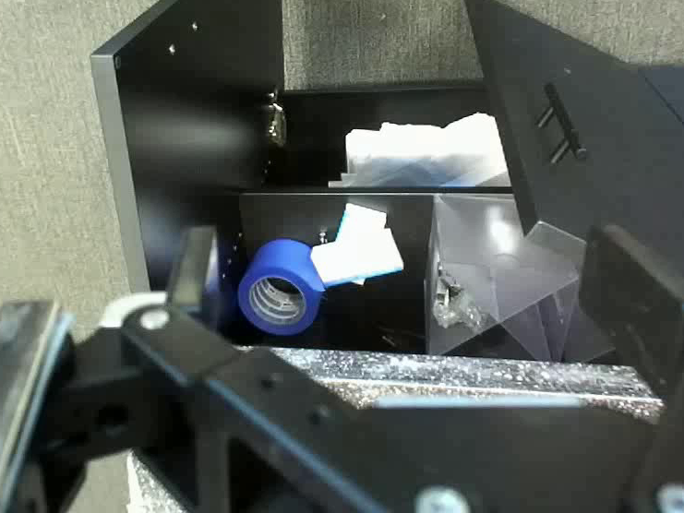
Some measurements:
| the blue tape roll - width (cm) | 11.1 |
